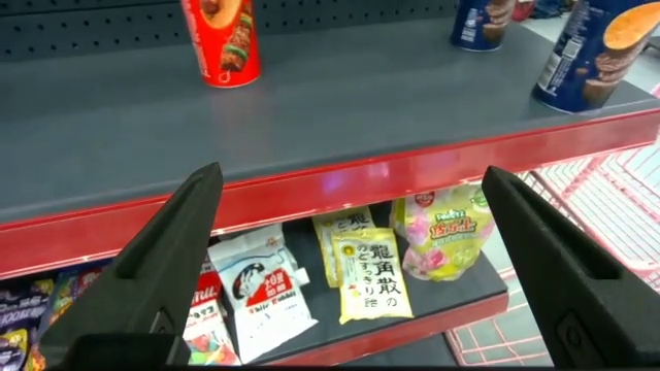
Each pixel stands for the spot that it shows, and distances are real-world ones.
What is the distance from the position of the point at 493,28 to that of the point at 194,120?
0.374m

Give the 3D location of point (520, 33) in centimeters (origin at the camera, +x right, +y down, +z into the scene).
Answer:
(27.6, -22.9, 48.5)

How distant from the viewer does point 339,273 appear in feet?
2.126

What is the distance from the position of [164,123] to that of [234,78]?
0.298 ft

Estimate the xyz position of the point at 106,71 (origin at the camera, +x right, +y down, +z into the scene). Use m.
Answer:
(-0.273, -0.147, 0.412)

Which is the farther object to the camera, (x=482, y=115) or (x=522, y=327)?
(x=522, y=327)

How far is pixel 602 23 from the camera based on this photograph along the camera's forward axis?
11.03 inches

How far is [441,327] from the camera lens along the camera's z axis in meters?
0.635

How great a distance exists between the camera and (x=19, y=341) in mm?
563

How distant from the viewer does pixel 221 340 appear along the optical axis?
56.5 centimetres

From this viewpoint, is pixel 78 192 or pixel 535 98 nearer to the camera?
pixel 78 192

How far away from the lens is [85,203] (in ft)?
0.824

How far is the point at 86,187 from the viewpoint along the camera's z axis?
0.861 feet

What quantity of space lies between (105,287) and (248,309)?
55.2 cm

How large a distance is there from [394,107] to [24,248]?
32.8cm

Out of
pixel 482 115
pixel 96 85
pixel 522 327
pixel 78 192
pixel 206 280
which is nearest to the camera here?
pixel 78 192

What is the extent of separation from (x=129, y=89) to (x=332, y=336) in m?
0.482

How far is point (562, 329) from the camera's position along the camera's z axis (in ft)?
0.274

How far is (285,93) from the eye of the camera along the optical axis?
0.365 metres

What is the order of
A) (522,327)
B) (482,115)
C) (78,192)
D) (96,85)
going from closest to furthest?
(78,192)
(482,115)
(96,85)
(522,327)

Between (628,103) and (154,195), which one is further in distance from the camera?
(628,103)

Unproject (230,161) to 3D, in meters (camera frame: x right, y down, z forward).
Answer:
(-0.082, -0.025, 0.281)

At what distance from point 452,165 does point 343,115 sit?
0.112 metres
